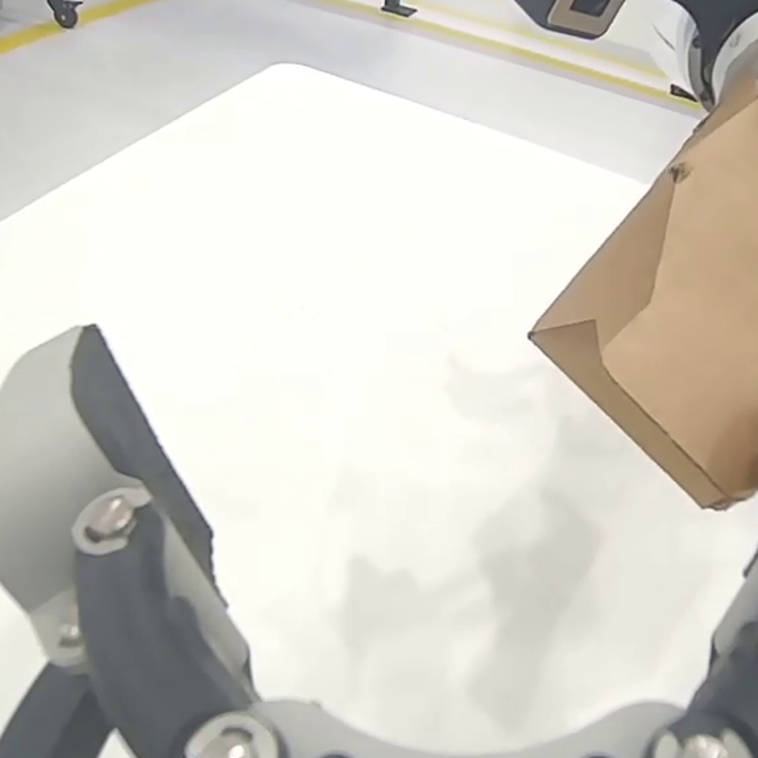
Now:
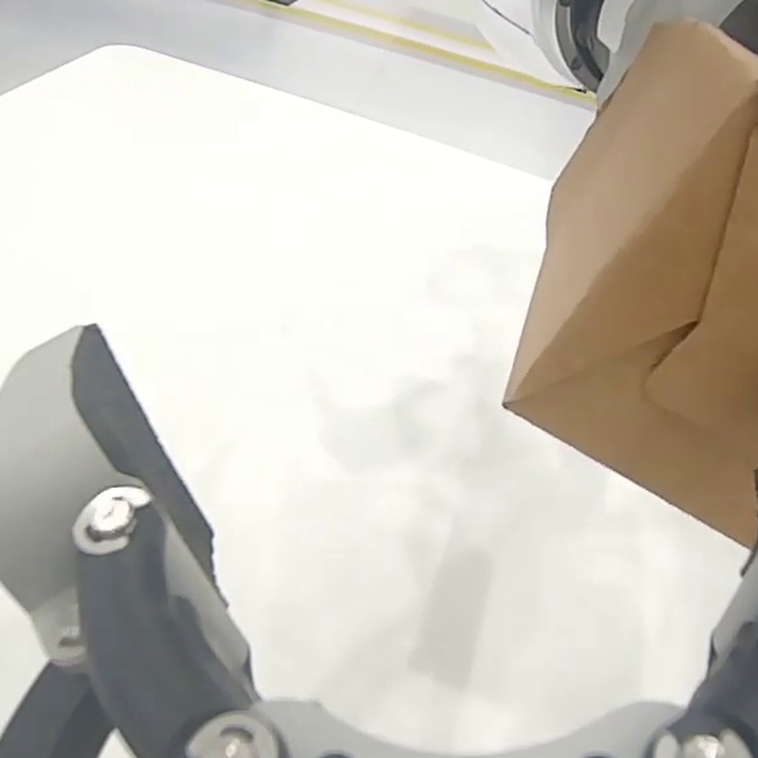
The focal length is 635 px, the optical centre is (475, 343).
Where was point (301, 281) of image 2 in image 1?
[452, 284]
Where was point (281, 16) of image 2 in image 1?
[401, 27]
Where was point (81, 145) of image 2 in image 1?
[263, 158]
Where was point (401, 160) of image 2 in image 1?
[535, 174]
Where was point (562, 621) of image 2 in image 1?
[689, 602]
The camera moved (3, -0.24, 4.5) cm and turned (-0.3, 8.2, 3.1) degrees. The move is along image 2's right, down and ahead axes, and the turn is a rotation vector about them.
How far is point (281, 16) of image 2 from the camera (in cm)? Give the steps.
Match in image 1: (401, 27)
Lens distortion: small
Without the rotation = (401, 27) rotated by (0.3, -8.2, -3.1) degrees = (288, 21)
Disparity in x = 288 - 281 = 7 px, too small to triangulate
Depth by eye ≈ 272.2 cm
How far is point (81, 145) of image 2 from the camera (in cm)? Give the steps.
Match in image 1: (263, 158)
Lens distortion: too large to triangulate
Depth by eye ≈ 46.4 cm
